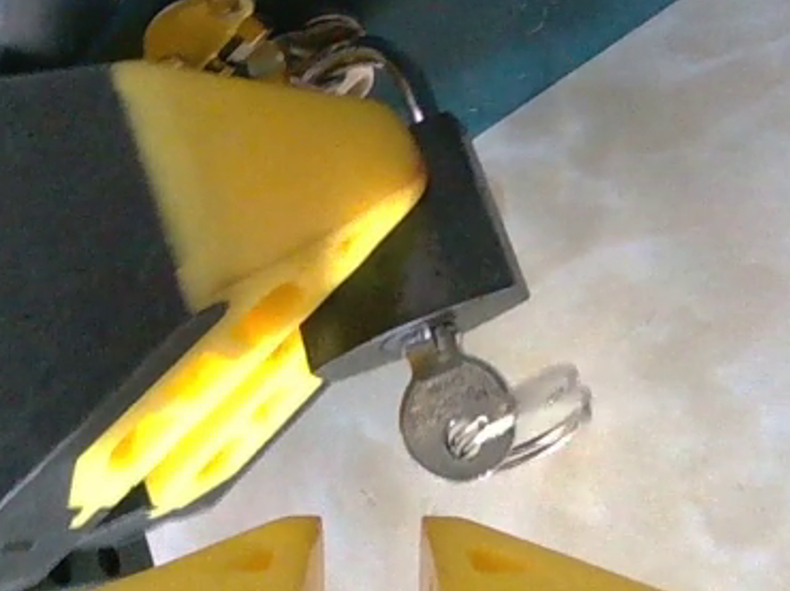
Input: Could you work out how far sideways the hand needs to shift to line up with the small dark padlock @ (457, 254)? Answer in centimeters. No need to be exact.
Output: Right 1 cm
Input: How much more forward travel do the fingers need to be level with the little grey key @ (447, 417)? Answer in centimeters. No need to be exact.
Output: 2 cm
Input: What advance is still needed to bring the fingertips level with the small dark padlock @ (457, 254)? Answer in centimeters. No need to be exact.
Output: 3 cm
